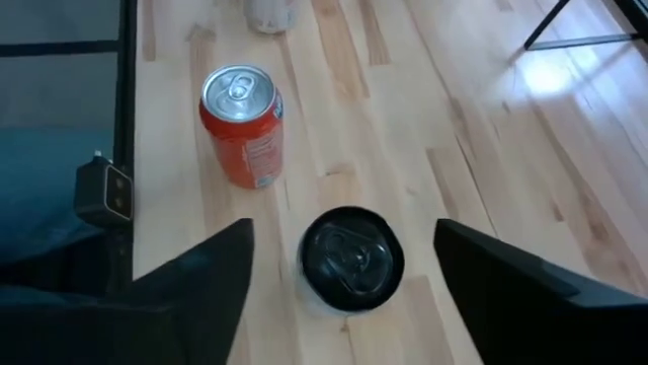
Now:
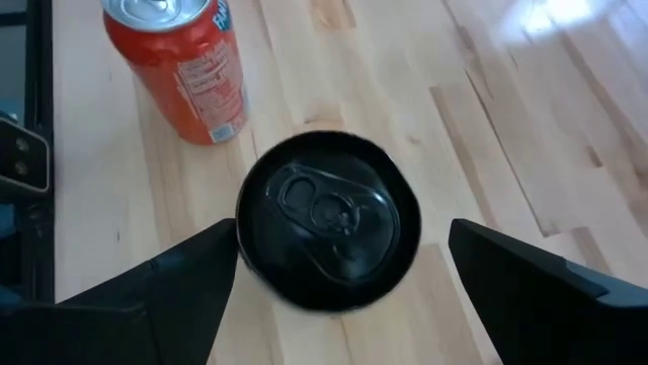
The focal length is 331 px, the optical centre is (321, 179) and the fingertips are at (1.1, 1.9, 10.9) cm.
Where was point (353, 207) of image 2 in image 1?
[365, 253]
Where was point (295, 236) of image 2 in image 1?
[331, 266]
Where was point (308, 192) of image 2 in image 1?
[339, 242]
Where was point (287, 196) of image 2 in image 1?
[327, 244]
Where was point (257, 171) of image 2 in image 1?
[311, 228]
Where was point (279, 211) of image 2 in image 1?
[323, 252]
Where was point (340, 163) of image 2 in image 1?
[362, 225]
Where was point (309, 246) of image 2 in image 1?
[339, 273]
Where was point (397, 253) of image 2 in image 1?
[390, 280]
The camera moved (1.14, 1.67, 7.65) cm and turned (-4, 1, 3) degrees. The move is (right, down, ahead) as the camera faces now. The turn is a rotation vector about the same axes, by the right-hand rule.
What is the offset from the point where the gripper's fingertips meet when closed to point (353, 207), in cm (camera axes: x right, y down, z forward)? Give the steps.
In image 1: (365, 253)
Lens distortion: small
Corrected for the turn = (365, 253) rotated by (4, -1, -3) degrees = (362, 227)
Shift in y = 227 - 207 = 20 px
Pixels from centre = 227 - 179 = 48 px
Depth = (focal length × move down - pixels from centre × move ahead) / shift = (331 × 1.67 - 48 × 7.65) / 20 = (552.77 - 367.2) / 20 = 185.57 / 20 = 9.3 cm
Right of the camera = (x - centre x) × depth / focal length = (353 - 321) × 9.3 / 331 = 0.9 cm
Down from the camera = (y - centre y) × depth / focal length = (207 - 179) × 9.3 / 331 = 0.8 cm
Offset = (right, down, depth) - fingertips = (0.9, 0.8, 9.3) - (1.1, 1.9, 10.9) = (-0.2, -1.1, -1.6) cm
Between the fingers? maybe
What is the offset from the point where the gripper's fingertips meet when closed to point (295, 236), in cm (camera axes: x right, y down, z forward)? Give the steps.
In image 1: (331, 266)
Lens distortion: small
Corrected for the turn = (331, 266) rotated by (4, -1, -3) degrees = (329, 241)
Shift in x = 329 - 295 = 34 px
Pixels from centre = 329 - 321 = 8 px
Depth = (focal length × move right - pixels from centre × move ahead) / shift = (331 × 1.14 - 8 × 7.65) / 34 = (377.34 - 61.2) / 34 = 316.14 / 34 = 9.3 cm
Right of the camera = (x - centre x) × depth / focal length = (295 - 321) × 9.3 / 331 = -0.7 cm
Down from the camera = (y - centre y) × depth / focal length = (236 - 179) × 9.3 / 331 = 1.6 cm
Offset = (right, down, depth) - fingertips = (-0.7, 1.6, 9.3) - (1.1, 1.9, 10.9) = (-1.8, -0.3, -1.6) cm
Between the fingers? yes
